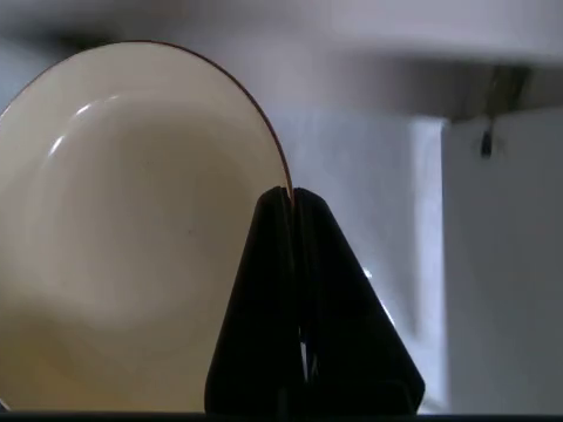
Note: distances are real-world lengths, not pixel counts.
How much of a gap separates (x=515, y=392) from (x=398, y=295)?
271 mm

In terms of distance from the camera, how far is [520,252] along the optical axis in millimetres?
371

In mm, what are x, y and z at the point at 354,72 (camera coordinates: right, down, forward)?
(101, -194, 540)

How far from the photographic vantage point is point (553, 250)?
327 mm

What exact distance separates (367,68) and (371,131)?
0.122 m

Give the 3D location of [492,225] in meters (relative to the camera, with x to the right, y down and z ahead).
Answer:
(0.221, 0.016, 0.415)

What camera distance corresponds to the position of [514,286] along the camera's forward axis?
385 mm

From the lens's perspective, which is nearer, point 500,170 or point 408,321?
point 500,170

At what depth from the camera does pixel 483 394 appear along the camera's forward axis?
46.5 cm

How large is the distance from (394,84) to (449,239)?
221mm

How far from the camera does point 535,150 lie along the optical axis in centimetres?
33.8

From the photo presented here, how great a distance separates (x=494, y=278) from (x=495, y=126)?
0.525 feet

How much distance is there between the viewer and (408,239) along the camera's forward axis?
0.653 meters

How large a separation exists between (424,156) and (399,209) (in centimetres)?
9.5

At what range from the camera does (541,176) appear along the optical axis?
1.095 feet

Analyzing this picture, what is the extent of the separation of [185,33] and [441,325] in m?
0.634

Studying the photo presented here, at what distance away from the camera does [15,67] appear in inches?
23.84

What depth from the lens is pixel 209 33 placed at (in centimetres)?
57.4

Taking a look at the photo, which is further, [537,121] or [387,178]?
[387,178]

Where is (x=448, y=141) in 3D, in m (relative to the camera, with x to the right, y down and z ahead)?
(0.213, -0.089, 0.502)

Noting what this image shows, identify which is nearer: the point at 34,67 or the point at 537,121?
the point at 537,121
